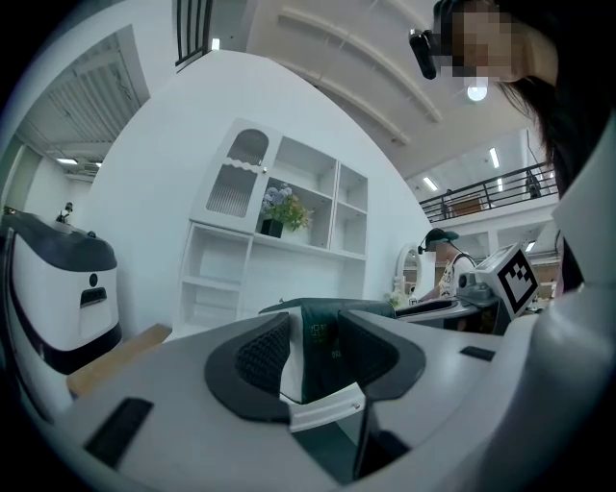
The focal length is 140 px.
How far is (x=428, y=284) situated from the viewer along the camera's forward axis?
1.724 metres

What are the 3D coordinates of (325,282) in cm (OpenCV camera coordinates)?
(12.3, 27.3, 102.4)

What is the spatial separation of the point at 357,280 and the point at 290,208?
2.084 ft

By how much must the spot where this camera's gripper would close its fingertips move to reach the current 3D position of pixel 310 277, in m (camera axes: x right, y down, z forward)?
(0.004, 0.173, 0.868)

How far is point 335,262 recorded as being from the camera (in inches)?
42.27

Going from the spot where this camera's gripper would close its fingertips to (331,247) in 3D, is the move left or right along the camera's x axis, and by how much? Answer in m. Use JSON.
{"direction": "right", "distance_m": 0.120}

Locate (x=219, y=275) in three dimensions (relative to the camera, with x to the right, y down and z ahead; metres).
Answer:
(-0.508, 0.179, 0.750)

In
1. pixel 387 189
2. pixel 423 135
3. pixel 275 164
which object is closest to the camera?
pixel 275 164

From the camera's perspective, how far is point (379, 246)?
1.329 metres

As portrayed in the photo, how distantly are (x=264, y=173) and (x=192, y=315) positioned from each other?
2.811 feet

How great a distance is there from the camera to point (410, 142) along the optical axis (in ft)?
14.539

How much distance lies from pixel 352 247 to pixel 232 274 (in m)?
0.809

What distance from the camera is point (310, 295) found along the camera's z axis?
0.963m

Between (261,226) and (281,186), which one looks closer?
(281,186)

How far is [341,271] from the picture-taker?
3.565ft

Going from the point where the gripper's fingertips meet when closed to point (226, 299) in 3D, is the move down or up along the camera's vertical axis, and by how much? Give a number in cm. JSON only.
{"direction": "down", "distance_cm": 26.2}

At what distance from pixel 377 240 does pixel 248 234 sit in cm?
116.6

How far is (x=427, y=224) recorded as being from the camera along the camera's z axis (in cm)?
196.1

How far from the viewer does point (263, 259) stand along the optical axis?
864 mm

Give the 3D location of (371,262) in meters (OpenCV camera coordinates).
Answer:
(0.563, 0.169, 1.250)

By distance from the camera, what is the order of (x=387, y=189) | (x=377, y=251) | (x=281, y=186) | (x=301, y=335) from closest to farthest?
(x=301, y=335) → (x=281, y=186) → (x=377, y=251) → (x=387, y=189)

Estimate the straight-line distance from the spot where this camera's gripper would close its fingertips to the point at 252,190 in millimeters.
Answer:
676

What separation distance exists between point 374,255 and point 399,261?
1.279 ft

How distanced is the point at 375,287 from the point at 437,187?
6196mm

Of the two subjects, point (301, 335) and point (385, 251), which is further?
point (385, 251)

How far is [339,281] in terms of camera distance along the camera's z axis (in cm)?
107.0
